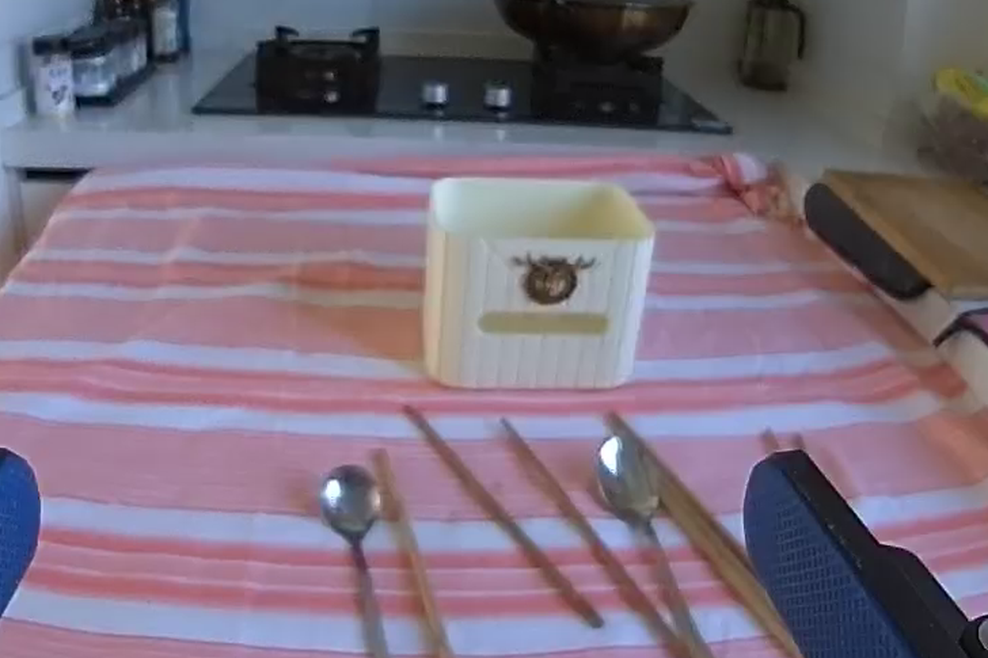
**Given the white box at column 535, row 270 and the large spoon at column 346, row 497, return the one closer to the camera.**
Should be the large spoon.

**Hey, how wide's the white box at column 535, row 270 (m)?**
It's about 0.160 metres across.

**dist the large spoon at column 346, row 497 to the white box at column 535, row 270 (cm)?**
Close to 20.8 centimetres.

